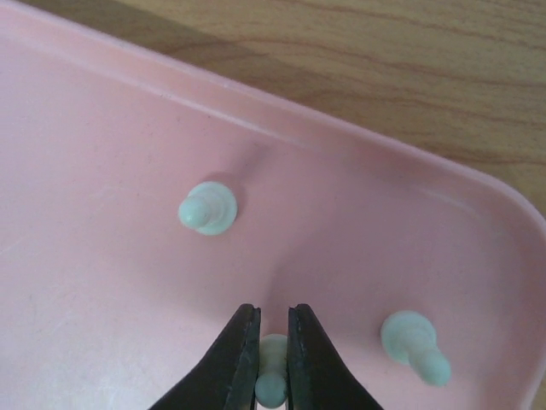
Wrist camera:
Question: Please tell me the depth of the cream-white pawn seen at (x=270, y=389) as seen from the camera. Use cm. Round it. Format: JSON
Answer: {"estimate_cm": 8}

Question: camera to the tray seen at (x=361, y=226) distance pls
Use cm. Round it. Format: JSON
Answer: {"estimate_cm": 10}

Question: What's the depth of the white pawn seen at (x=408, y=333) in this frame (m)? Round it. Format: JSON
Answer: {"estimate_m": 0.10}

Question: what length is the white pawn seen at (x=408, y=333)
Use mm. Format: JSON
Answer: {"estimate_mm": 23}

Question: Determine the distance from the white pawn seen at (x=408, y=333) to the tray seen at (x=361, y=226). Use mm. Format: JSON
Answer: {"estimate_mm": 33}

